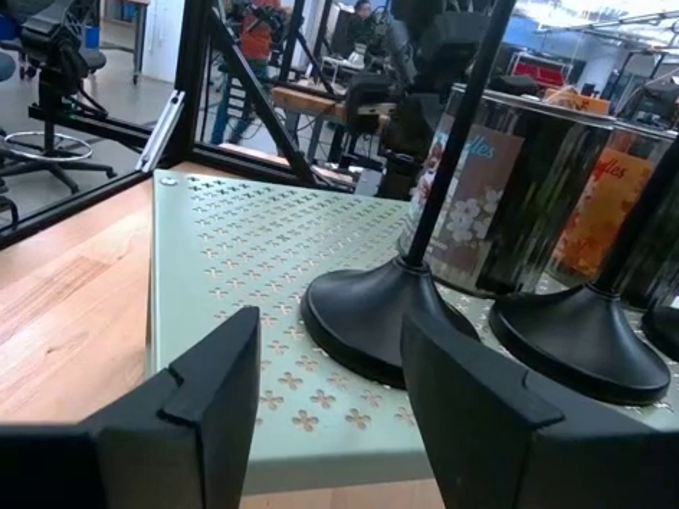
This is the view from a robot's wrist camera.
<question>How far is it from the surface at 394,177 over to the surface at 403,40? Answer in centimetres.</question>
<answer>about 27.8 cm</answer>
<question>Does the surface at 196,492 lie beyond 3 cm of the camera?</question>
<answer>yes</answer>
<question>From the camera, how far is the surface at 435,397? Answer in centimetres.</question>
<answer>about 8.8 cm</answer>
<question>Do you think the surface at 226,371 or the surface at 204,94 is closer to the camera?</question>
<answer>the surface at 226,371</answer>
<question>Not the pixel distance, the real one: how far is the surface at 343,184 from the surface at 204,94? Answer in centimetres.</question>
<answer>about 26.9 cm</answer>
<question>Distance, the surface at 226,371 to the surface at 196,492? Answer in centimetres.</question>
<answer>about 1.9 cm</answer>
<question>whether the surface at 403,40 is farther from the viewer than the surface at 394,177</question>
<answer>no</answer>
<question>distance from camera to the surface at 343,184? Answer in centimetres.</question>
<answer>about 75.7 cm</answer>
